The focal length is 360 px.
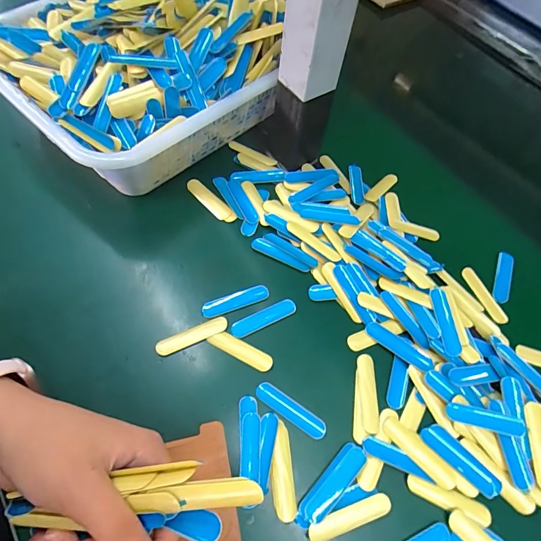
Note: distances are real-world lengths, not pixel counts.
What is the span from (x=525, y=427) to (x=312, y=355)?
0.175 m

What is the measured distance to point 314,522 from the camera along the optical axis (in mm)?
258

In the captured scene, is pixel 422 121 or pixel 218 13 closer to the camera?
pixel 218 13

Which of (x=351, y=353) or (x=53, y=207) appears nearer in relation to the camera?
(x=351, y=353)

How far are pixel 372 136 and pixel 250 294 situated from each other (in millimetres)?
724

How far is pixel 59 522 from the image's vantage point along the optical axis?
189mm

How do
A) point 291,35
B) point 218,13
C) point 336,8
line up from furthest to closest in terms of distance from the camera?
point 218,13
point 291,35
point 336,8

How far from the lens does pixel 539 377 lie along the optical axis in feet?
1.061

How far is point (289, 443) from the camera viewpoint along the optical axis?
28.4cm

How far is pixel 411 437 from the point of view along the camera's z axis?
0.290 m

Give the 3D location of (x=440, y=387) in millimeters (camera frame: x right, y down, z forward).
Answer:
(139, 96, 298)

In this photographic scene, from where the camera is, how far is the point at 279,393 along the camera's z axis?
29.9 centimetres

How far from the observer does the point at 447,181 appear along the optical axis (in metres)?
0.780

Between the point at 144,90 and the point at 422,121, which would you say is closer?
the point at 144,90

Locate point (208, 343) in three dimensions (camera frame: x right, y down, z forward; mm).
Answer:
(-54, 64, 317)

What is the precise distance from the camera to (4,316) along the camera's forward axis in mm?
319

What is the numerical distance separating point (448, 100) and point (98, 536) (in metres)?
0.807

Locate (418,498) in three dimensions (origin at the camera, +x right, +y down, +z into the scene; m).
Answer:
(0.111, 0.170, 0.271)

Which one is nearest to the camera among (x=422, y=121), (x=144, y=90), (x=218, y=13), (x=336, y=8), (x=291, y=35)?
(x=336, y=8)

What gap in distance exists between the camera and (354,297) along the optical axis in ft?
1.112

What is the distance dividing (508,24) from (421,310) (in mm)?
611

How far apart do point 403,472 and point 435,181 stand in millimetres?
690

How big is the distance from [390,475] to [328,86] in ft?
1.087
